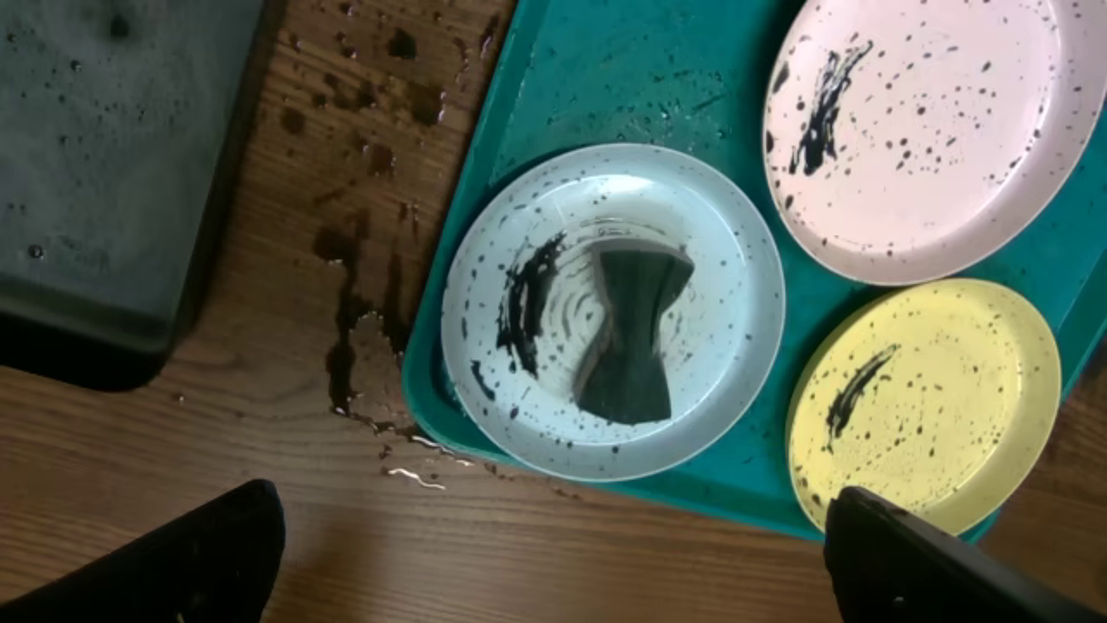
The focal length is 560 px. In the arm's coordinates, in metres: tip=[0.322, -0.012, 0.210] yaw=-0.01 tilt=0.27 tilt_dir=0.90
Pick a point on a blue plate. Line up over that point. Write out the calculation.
Blue plate: pixel (727, 329)
Going straight down, the gripper lands at: (486, 279)
Error right in the image ≈ 0.138 m
Error up in the image ≈ -0.032 m
Image right, in the arm's axes = (cos(yaw), sin(yaw)) = (cos(-0.01), sin(-0.01)) = (1.000, -0.010)
Image up, in the arm's axes = (-sin(yaw), cos(yaw)) = (0.010, 1.000)
Move = error right × image right + error up × image up = 0.138 × (1.000, -0.010) + (-0.032) × (0.010, 1.000) = (0.138, -0.033) m
Goal = tip + move = (0.322, -0.012) + (0.138, -0.033) = (0.460, -0.045) m
Length of the move = √(0.138² + (-0.033)²) = 0.142 m
Lined up before the move (within 0.02 m)? 0.142 ≥ 0.02, so no
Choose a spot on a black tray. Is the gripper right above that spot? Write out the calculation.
Black tray: pixel (111, 156)
Going straight down, the gripper lands at: (486, 279)
Error right in the image ≈ -0.171 m
Error up in the image ≈ 0.060 m
Image right, in the arm's axes = (cos(yaw), sin(yaw)) = (cos(-0.01), sin(-0.01)) = (1.000, -0.010)
Image up, in the arm's axes = (-sin(yaw), cos(yaw)) = (0.010, 1.000)
Move = error right × image right + error up × image up = -0.171 × (1.000, -0.010) + 0.060 × (0.010, 1.000) = (-0.170, 0.062) m
Goal = tip + move = (0.322, -0.012) + (-0.170, 0.062) = (0.152, 0.050) m
Length of the move = √((-0.170)² + 0.062²) = 0.181 m
Lined up (within 0.02 m)? 0.181 ≥ 0.02, so no
